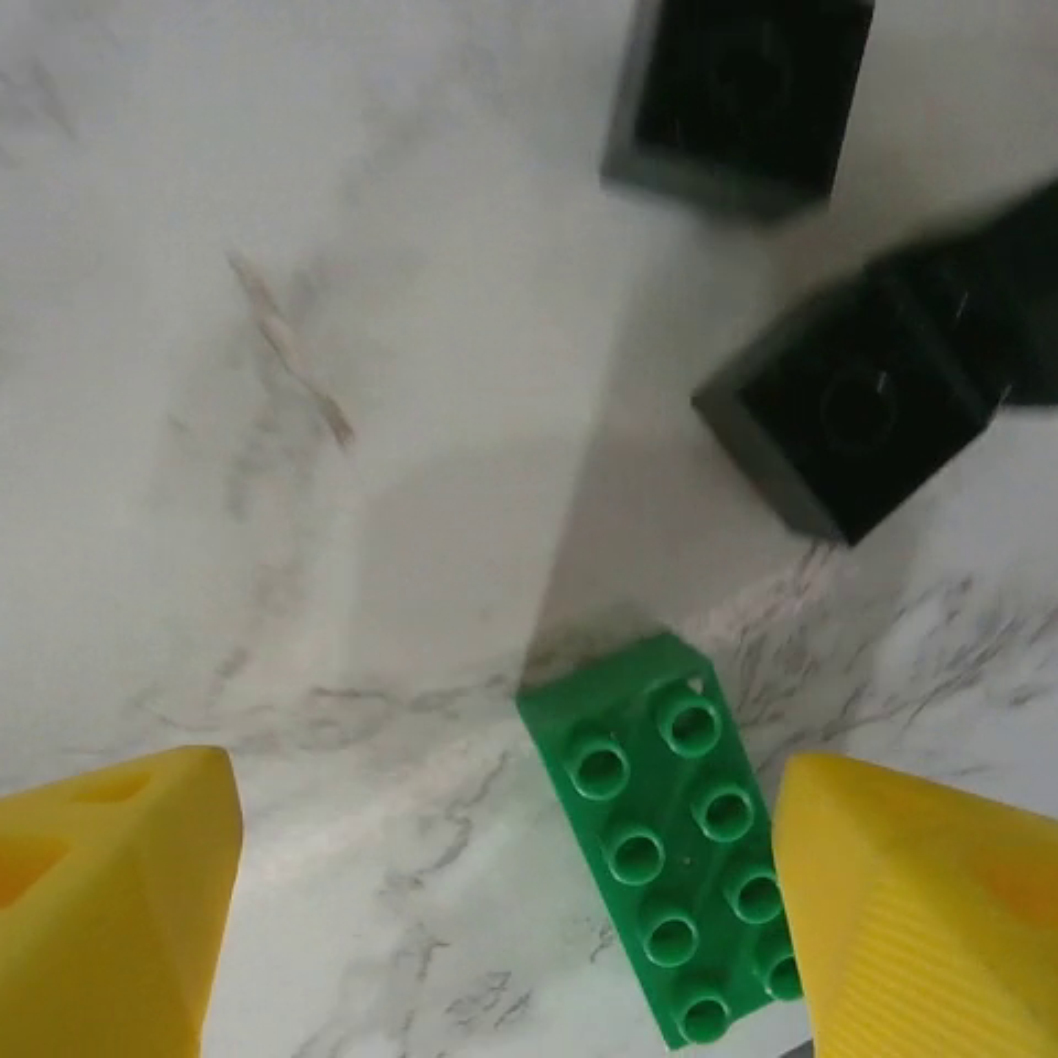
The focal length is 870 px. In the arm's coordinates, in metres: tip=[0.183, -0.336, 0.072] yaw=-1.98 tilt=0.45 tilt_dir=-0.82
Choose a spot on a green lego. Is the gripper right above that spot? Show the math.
Green lego: at (638, 739)
Spot straight below the gripper: (447, 661)
Gap right in the image ≈ 0.028 m
Gap up in the image ≈ -0.009 m
Image right, in the arm's axes = (cos(yaw), sin(yaw)) = (cos(-1.98), sin(-1.98)) = (-0.398, -0.917)
Image up, in the arm's axes = (-sin(yaw), cos(yaw)) = (0.917, -0.398)
Move = gap right × image right + gap up × image up = 0.028 × (-0.398, -0.917) + (-0.009) × (0.917, -0.398) = (-0.019, -0.022) m
Goal = tip + move = (0.183, -0.336) + (-0.019, -0.022) = (0.164, -0.358) m
Length of the move = √((-0.019)² + (-0.022)²) = 0.029 m
Lined up (within 0.02 m)? 0.029 ≥ 0.02, so no
